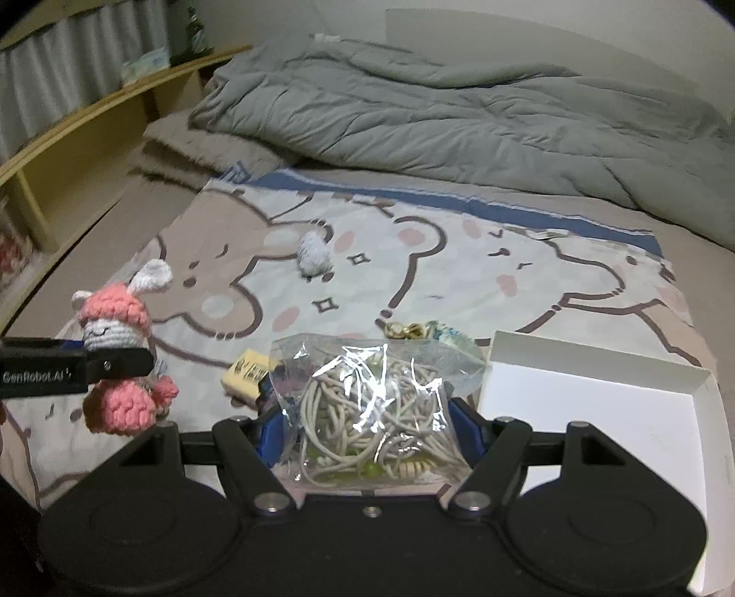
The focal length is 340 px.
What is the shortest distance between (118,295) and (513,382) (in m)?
0.371

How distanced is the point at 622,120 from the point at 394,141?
683mm

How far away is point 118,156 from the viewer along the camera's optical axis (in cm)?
82.1

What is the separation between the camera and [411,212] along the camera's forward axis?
1.870 ft

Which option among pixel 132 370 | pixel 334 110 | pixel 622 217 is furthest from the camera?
pixel 334 110

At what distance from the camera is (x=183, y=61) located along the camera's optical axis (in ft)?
2.609

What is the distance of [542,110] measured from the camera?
0.700 metres

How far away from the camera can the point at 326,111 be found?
69.4 cm

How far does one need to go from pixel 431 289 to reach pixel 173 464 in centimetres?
42.1

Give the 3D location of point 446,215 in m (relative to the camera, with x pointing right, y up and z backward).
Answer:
(0.122, 0.178, -0.560)

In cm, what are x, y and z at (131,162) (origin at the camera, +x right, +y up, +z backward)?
(-73.9, 47.4, -75.7)

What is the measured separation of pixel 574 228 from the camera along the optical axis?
542 millimetres

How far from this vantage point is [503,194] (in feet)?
2.143

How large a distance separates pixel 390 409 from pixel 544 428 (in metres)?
0.265

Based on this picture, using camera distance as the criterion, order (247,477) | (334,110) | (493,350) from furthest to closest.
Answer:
(334,110), (493,350), (247,477)

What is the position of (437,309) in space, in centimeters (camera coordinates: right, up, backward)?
(8.0, 1.2, -43.4)

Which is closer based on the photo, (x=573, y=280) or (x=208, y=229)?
(x=573, y=280)

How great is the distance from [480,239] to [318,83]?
637 mm

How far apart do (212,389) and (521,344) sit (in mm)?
353

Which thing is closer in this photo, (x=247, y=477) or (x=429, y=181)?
(x=247, y=477)

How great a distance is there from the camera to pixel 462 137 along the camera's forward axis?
2.189 feet

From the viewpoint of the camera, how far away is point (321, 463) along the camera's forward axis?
0.379 feet

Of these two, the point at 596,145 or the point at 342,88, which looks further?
the point at 342,88
